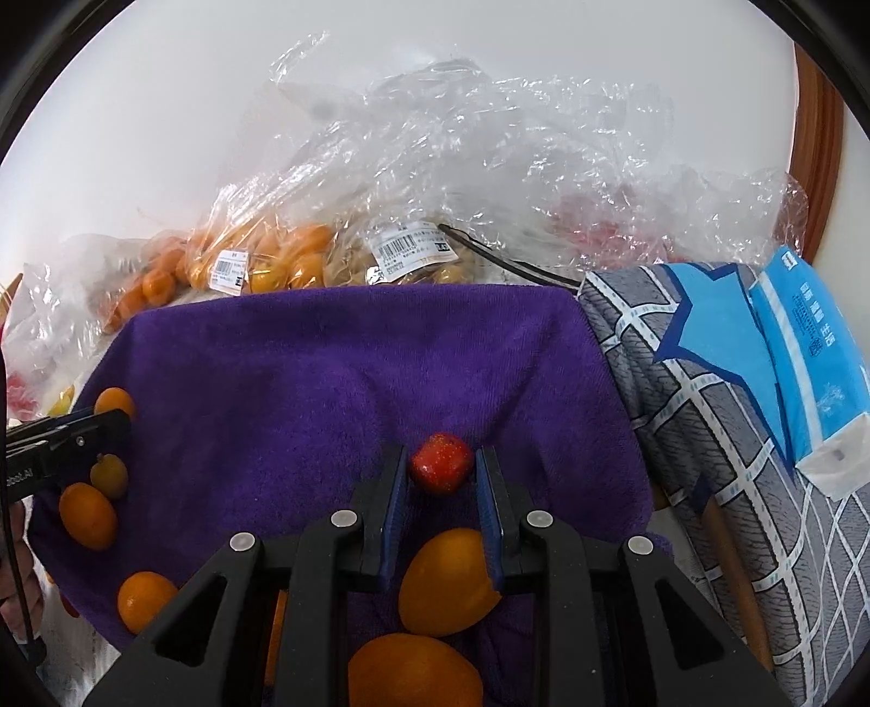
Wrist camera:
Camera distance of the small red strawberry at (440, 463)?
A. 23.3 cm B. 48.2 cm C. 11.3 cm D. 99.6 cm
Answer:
C
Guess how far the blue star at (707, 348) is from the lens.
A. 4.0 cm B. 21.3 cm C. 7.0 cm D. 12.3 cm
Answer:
D
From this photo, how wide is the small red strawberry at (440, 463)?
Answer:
2.0 cm
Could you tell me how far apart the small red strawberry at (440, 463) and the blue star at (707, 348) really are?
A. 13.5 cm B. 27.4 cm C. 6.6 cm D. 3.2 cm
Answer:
A
